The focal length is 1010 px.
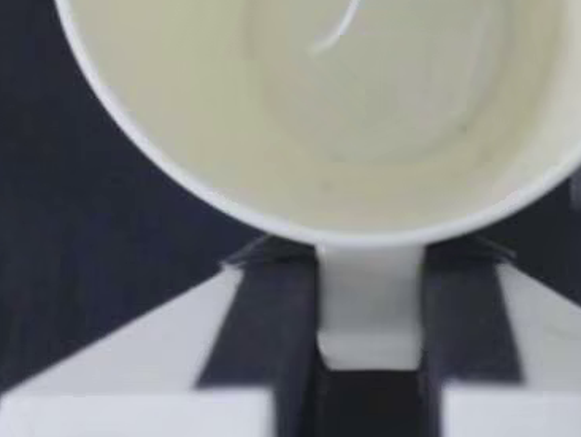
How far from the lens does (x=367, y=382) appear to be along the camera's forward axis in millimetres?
256

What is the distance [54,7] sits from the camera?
26.5 centimetres

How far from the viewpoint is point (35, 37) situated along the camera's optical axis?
0.265m

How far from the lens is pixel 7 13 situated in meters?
0.265

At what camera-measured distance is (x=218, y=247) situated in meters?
0.260

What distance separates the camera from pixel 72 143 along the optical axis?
0.864 feet

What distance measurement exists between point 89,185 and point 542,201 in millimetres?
115

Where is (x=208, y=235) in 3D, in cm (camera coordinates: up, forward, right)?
(-0.5, 26.0, -2.1)

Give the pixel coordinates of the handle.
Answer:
(369,312)

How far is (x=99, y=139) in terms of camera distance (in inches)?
10.35

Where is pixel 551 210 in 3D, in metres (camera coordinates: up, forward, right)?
(0.002, 0.253, 0.066)

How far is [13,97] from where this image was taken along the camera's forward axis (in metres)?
0.265
